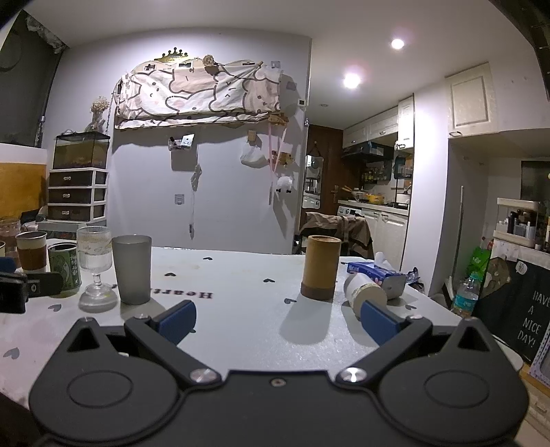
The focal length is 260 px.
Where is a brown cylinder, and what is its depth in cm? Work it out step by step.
Position in the image: (323, 249)
Endpoints: (304, 265), (337, 270)
Size in pixels = √((337 - 304)² + (270 - 265)²) = 33 px
Physical size ≈ 6.6 cm
Distance = focal length · physical size / size in pixels = 260 · 6.6 / 33 = 52.0 cm
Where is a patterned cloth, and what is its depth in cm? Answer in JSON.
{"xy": [159, 94], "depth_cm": 113.6}
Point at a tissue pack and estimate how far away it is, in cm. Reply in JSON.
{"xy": [392, 281], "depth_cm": 49.2}
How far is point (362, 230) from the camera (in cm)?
144.7
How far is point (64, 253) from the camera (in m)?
0.356
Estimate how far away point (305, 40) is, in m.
1.230
